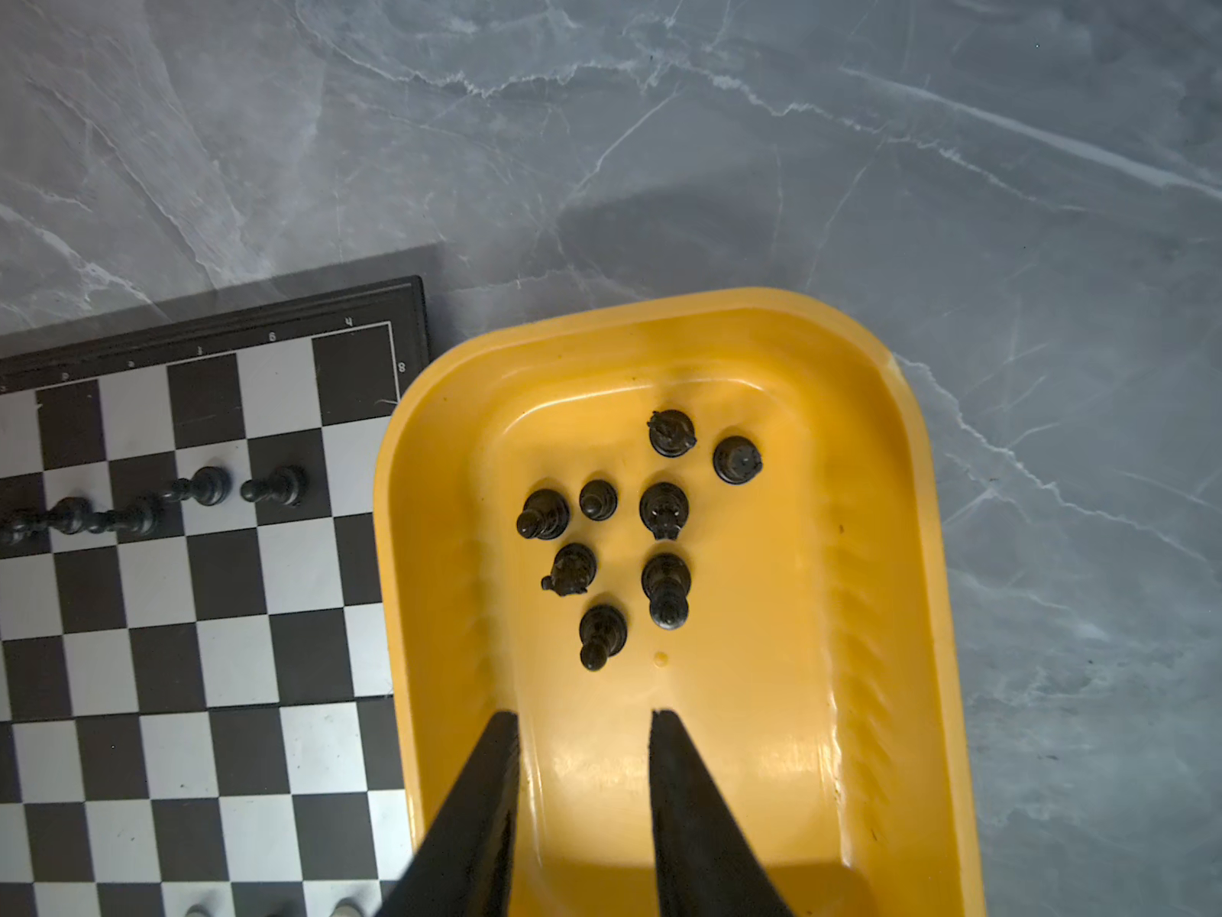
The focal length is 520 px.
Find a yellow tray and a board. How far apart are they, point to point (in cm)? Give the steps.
Yellow tray: pixel (806, 673), depth ≈ 20.3 cm
Board: pixel (138, 714), depth ≈ 23.1 cm
Gap in the image plane ≈ 28.9 cm
Depth gap = 23.1 − 20.3 = 2.8 cm
Distance = √(gap in the image plane² + depth gap²) = √(28.9² + 2.8²) = 29.0 cm
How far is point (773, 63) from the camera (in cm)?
20.5
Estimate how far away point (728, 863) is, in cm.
6.1
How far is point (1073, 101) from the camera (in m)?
0.189
